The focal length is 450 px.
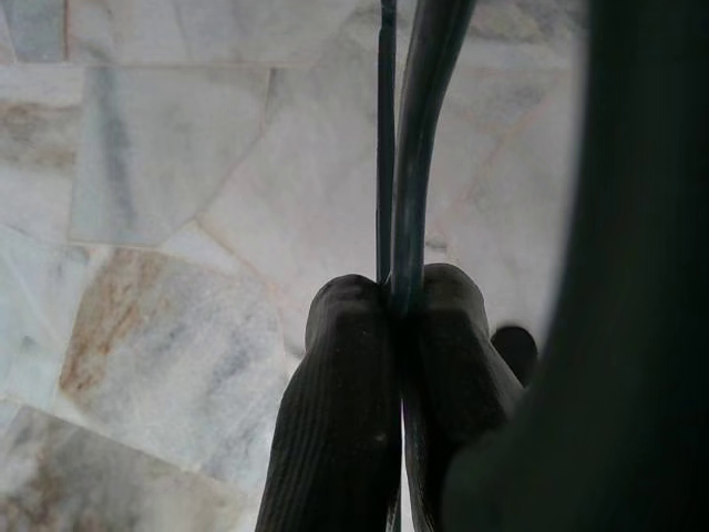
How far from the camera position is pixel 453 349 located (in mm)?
75

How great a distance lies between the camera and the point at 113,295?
0.766 m

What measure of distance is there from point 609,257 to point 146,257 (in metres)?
0.788

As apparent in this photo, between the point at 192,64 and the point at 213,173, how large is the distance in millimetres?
197

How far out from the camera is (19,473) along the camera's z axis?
78.5 centimetres

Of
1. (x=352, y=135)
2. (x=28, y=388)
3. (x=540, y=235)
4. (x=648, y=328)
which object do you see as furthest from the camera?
(x=28, y=388)

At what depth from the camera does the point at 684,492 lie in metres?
0.055

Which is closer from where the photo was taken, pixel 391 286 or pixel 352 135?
pixel 391 286

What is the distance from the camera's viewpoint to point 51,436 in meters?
0.777

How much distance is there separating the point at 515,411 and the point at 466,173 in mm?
632

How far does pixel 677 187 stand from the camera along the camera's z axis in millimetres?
70

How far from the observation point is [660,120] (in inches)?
2.98

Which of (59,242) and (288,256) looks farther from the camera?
(59,242)

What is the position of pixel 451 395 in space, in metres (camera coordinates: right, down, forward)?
(0.016, 0.020, 0.070)

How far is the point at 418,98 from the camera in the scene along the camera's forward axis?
0.078 metres

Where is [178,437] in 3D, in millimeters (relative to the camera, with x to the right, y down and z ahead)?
(-283, 280, 733)

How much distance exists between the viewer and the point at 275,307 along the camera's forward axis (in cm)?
71.1

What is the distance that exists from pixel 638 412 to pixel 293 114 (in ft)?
2.373

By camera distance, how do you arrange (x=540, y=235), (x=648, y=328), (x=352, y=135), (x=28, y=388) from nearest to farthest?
(x=648, y=328) < (x=540, y=235) < (x=352, y=135) < (x=28, y=388)

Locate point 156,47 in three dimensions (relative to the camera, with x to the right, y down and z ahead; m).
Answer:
(-0.341, -0.384, 0.778)

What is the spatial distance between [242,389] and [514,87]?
0.628 meters

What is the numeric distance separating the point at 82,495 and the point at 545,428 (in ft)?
3.034

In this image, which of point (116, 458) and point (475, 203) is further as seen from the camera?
point (116, 458)
